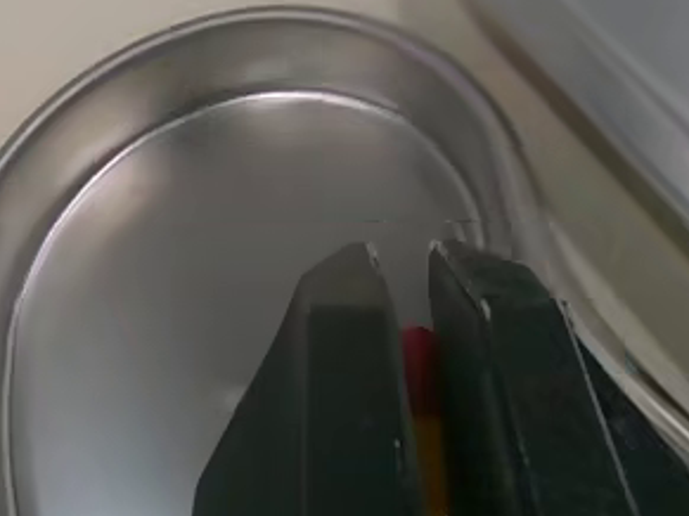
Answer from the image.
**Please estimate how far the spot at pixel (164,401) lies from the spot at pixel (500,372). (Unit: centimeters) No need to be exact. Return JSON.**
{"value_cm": 11}

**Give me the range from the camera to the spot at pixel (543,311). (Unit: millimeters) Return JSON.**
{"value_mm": 78}

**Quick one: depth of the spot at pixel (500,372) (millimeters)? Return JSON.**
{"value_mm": 71}

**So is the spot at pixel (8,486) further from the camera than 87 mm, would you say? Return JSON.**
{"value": true}

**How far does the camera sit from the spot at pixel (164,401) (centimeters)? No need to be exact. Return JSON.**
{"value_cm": 17}

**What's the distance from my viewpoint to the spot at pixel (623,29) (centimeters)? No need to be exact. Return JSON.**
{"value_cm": 20}

